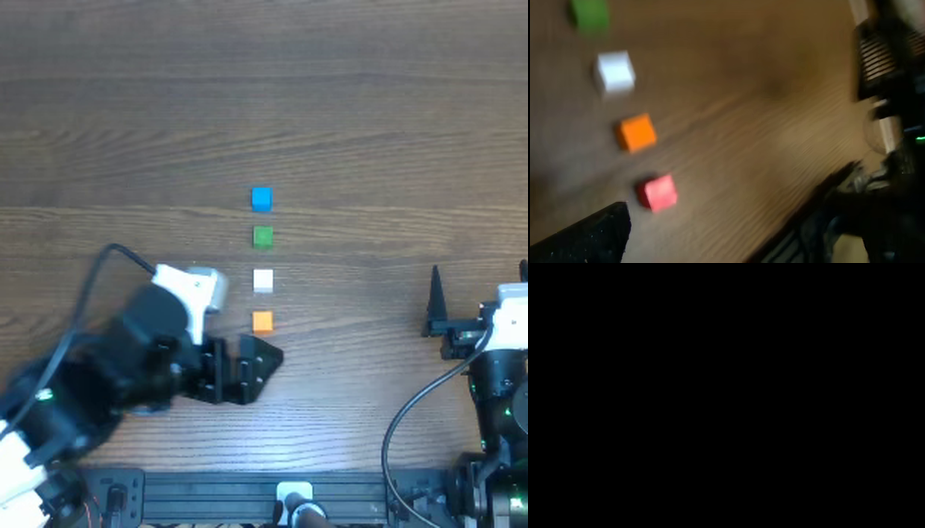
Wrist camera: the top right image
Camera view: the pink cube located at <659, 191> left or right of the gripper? Left
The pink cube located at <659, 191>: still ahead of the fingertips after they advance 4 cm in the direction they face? Yep
